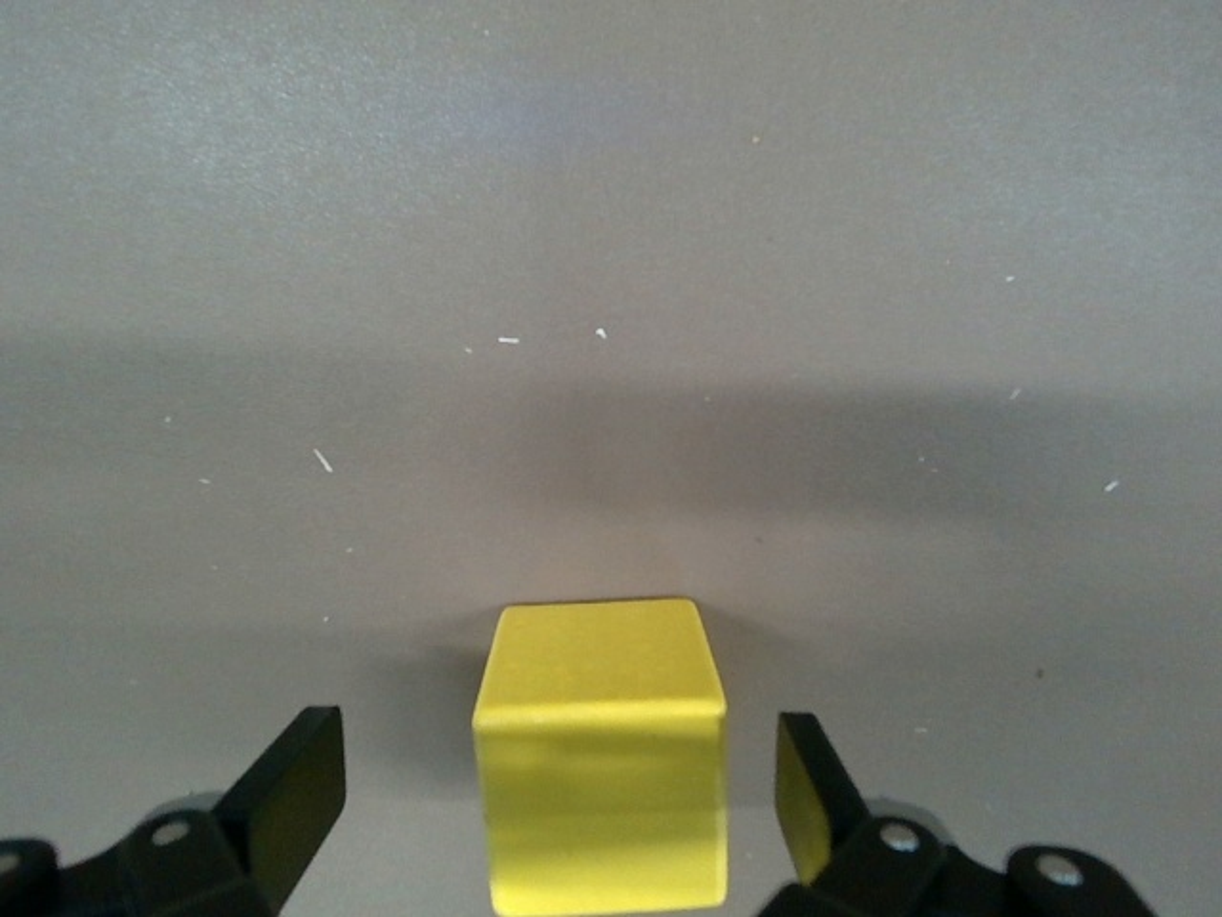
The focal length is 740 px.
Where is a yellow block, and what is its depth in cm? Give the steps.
Pixel: (600, 707)
Endpoints: (477, 763), (723, 752)
Apparent span = sqrt((723 - 477)^2 + (763 - 752)^2) = 246 px
Real span ≈ 4.8 cm
Distance = focal length * real span / apparent span = 740 * 4.8 / 246 = 14.4 cm
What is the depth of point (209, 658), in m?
0.193
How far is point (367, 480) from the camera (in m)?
0.181
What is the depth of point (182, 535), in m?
0.184
